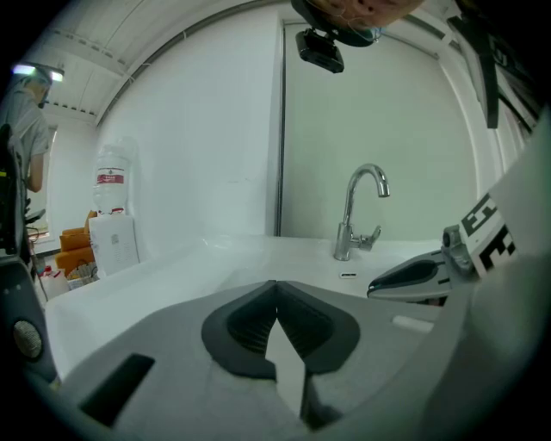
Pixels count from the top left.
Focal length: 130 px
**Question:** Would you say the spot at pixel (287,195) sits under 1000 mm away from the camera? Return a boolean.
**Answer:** True

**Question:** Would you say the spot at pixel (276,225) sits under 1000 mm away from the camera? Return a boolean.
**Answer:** True

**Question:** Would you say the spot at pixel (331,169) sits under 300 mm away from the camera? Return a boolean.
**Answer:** False

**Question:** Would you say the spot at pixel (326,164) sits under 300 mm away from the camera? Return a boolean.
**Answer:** False

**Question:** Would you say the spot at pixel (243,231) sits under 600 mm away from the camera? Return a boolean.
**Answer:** True

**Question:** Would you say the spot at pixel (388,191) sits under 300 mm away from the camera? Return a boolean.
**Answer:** True

